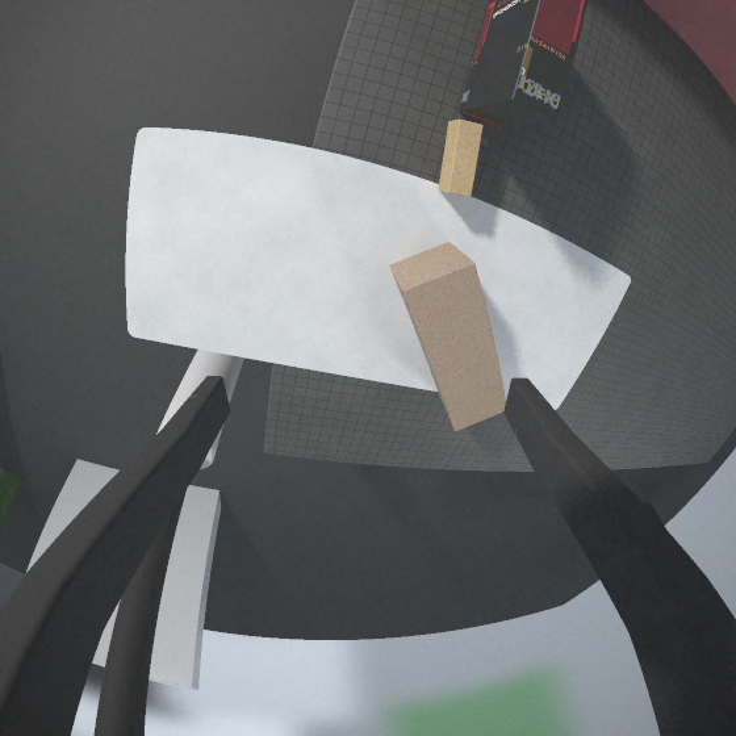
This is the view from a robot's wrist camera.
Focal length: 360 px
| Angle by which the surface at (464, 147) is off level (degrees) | 0 |
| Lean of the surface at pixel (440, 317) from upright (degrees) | 90 |
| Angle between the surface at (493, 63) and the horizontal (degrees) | 90 |
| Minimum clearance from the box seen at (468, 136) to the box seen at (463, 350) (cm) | 5 |
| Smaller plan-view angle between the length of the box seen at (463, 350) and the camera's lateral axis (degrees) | 68 |
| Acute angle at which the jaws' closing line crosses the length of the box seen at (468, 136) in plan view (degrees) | 84 |
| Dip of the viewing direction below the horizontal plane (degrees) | 55 |
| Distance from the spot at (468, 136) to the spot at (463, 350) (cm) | 20 |
